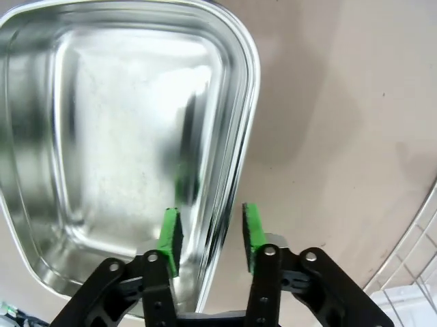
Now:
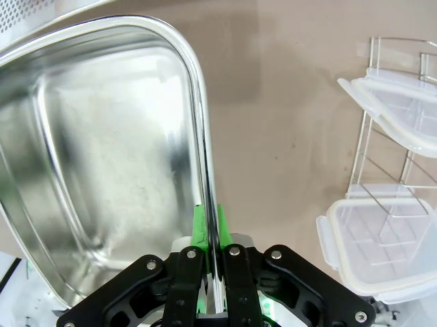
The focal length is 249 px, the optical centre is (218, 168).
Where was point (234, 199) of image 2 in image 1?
[217, 292]
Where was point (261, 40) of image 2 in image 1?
[335, 73]
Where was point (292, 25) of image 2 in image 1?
[387, 64]
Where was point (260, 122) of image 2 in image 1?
[288, 209]
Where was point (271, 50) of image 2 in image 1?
[345, 97]
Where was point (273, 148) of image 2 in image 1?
[293, 245]
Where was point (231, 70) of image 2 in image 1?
[267, 114]
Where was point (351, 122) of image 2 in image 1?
[402, 221]
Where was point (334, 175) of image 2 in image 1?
[355, 276]
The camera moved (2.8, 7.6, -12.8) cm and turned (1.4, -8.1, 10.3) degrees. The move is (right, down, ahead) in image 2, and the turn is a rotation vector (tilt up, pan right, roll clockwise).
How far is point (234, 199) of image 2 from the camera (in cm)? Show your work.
Match in image 1: (217, 292)
Lens distortion: too large to triangulate
Depth ≈ 33.5 cm
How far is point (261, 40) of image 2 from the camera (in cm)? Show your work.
Match in image 1: (335, 73)
Lens distortion: too large to triangulate
Depth ≈ 24.7 cm
